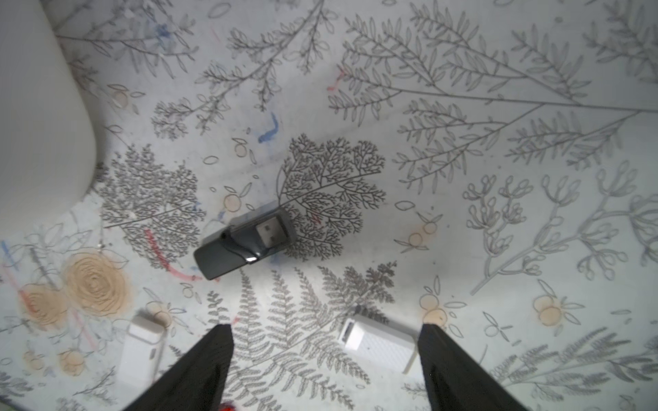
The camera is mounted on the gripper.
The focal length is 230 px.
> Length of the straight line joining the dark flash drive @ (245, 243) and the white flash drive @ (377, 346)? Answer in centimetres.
Roughly 9.0 centimetres in a straight line.
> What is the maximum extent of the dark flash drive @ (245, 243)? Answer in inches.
I'd guess 2.1 inches.
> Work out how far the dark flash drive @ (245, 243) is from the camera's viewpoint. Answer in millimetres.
It's roughly 115 millimetres from the lens.
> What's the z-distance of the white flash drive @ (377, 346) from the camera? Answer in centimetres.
The white flash drive @ (377, 346) sits about 12.9 centimetres away.
